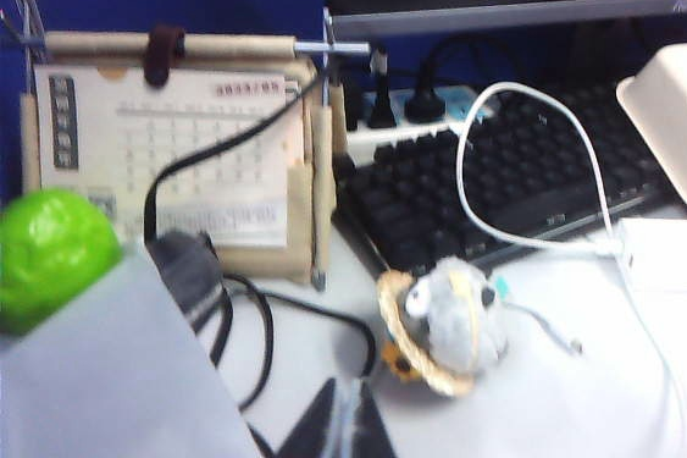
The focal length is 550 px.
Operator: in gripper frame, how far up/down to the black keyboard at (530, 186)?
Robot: 5.3 in down
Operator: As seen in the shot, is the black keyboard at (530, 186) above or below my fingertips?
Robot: above
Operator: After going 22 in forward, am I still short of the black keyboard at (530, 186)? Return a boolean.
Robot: false
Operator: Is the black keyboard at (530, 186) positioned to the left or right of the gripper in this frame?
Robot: right
